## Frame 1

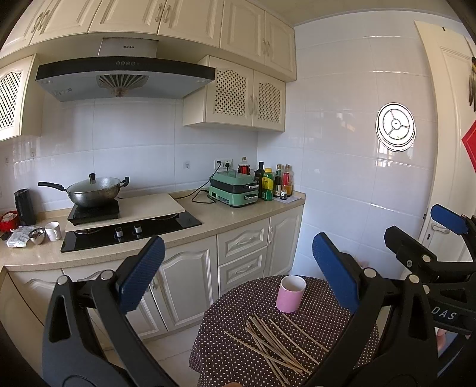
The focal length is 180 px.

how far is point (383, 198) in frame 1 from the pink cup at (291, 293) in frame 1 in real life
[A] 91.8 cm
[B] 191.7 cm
[A] 91.8 cm
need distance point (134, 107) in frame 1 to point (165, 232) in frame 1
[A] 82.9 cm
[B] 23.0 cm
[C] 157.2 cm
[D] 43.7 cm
[A] 82.9 cm
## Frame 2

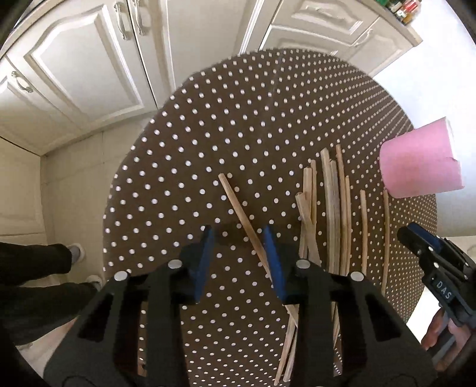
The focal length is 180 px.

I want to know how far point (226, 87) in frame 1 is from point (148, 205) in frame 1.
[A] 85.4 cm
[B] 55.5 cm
[A] 85.4 cm
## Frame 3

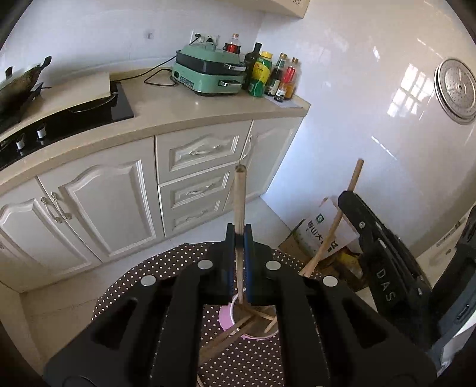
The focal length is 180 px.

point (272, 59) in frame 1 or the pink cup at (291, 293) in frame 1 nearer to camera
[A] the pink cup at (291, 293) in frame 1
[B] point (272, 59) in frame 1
[A] the pink cup at (291, 293) in frame 1
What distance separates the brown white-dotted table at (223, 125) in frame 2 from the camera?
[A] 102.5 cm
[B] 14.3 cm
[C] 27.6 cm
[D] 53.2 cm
[B] 14.3 cm
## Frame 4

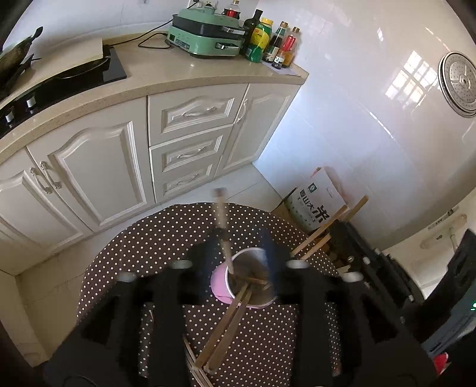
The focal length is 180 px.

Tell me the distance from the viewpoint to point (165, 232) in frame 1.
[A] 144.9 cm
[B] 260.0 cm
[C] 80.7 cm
[C] 80.7 cm
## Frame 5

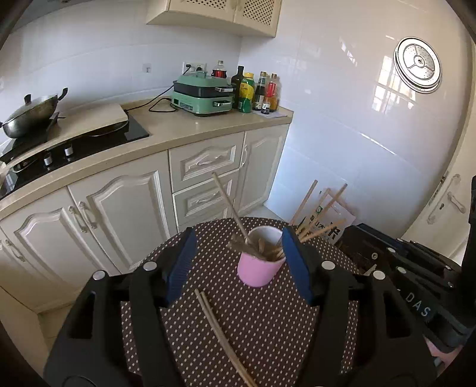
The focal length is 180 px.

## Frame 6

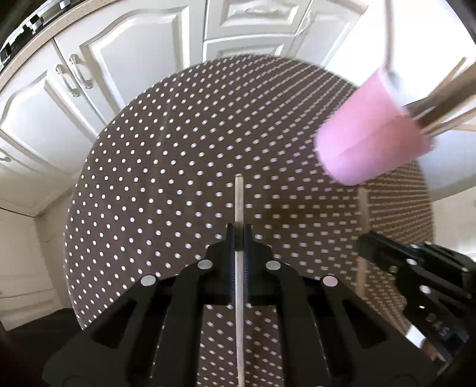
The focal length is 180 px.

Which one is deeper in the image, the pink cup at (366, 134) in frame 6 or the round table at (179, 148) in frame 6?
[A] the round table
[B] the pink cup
[A] the round table
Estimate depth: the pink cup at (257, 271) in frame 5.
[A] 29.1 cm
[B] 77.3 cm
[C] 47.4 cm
[A] 29.1 cm
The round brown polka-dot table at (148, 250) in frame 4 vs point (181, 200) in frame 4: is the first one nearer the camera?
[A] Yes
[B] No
[A] Yes
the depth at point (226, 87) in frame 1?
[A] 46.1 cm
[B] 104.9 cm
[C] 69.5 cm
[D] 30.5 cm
[B] 104.9 cm
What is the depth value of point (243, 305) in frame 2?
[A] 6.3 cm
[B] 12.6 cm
[B] 12.6 cm
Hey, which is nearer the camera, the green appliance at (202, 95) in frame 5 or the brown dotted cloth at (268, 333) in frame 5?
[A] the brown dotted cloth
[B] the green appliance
[A] the brown dotted cloth
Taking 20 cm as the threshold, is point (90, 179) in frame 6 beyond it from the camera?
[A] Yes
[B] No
[B] No
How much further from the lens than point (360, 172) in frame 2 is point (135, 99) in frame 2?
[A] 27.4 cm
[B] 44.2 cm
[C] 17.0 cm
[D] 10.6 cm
[B] 44.2 cm
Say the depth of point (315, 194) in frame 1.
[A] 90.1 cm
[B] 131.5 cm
[B] 131.5 cm
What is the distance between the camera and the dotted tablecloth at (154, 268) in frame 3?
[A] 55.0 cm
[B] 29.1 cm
[B] 29.1 cm
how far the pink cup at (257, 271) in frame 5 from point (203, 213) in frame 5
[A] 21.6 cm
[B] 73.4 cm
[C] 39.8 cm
[B] 73.4 cm
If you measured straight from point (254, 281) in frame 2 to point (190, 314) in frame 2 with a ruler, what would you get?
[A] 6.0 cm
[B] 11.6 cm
[A] 6.0 cm
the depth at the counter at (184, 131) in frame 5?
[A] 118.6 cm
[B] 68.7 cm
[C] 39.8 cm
[B] 68.7 cm
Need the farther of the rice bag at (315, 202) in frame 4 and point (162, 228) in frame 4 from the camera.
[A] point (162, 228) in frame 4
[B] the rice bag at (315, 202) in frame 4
[B] the rice bag at (315, 202) in frame 4
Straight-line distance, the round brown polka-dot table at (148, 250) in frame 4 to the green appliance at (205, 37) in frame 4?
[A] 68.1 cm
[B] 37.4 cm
[A] 68.1 cm
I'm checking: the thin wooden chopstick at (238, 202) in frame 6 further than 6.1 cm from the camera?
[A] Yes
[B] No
[A] Yes
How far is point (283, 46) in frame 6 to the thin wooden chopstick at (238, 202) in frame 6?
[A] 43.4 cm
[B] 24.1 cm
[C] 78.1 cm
[C] 78.1 cm
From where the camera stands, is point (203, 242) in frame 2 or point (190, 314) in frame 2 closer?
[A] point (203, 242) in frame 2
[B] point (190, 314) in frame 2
[A] point (203, 242) in frame 2
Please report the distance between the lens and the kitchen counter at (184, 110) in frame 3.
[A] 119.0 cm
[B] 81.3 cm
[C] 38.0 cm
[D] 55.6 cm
[D] 55.6 cm
